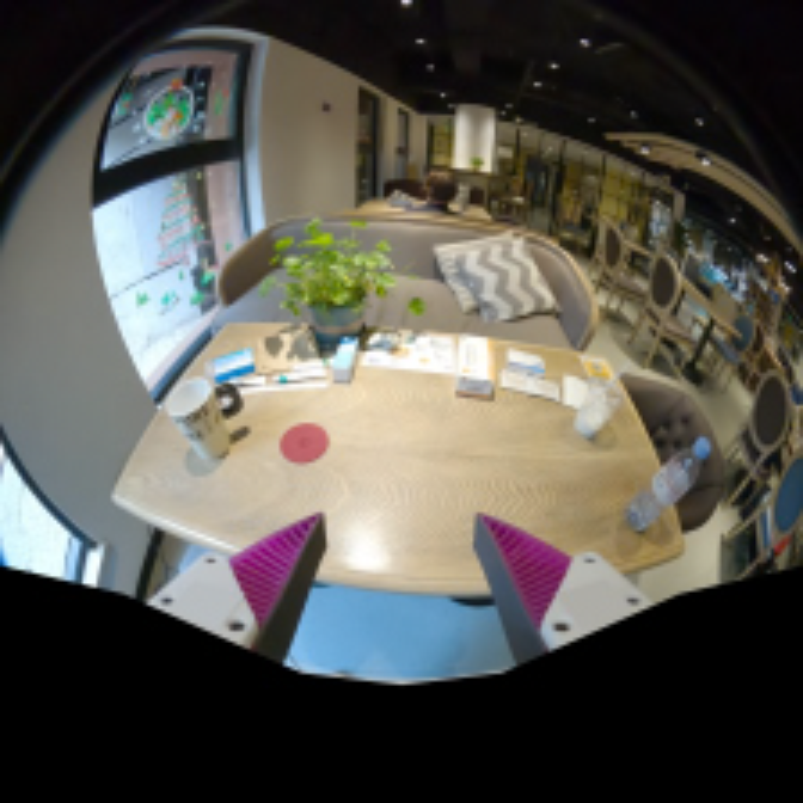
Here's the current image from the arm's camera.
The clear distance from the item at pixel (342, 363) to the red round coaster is 126 mm.
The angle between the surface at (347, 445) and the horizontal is 0 deg.
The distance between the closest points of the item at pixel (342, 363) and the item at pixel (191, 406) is 237 mm.
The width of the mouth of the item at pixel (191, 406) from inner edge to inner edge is 85 mm.
